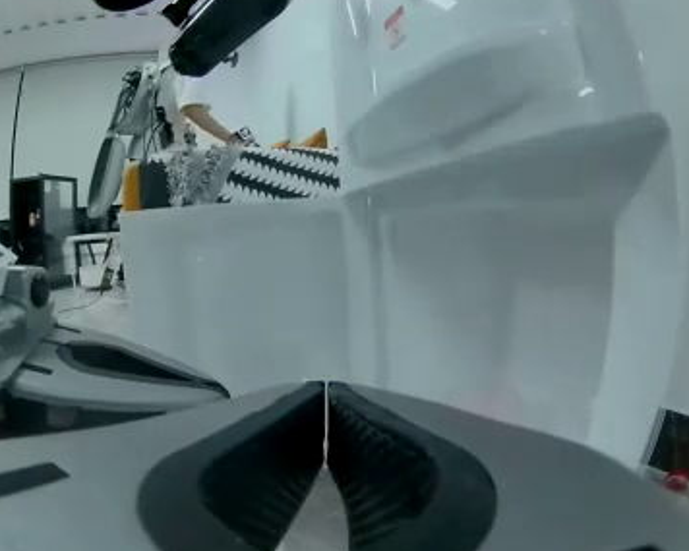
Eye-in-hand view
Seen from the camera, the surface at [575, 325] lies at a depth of 294 mm.
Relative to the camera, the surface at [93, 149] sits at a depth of 2224 mm.
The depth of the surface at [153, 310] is 330 mm.
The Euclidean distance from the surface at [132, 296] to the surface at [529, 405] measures 540 mm.
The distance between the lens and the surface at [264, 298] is 374 mm.
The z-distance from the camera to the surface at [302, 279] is 372 mm.
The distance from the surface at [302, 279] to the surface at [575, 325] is 337 mm.
